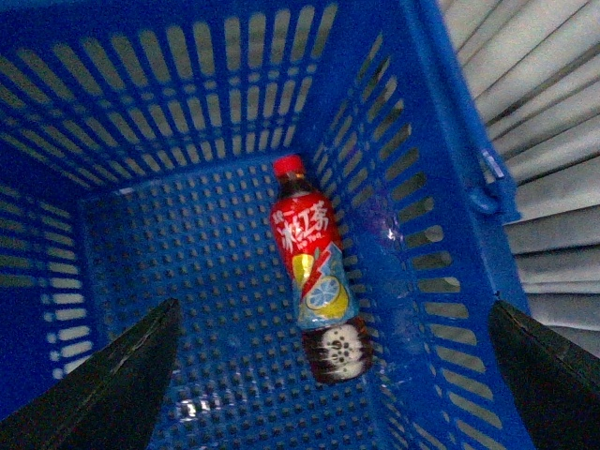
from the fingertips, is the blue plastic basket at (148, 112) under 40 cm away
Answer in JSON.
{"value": true}
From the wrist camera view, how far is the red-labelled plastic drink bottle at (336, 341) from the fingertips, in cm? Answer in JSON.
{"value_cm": 25.2}
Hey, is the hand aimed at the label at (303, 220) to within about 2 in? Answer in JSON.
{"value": false}
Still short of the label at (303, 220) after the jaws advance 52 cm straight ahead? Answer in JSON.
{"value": false}
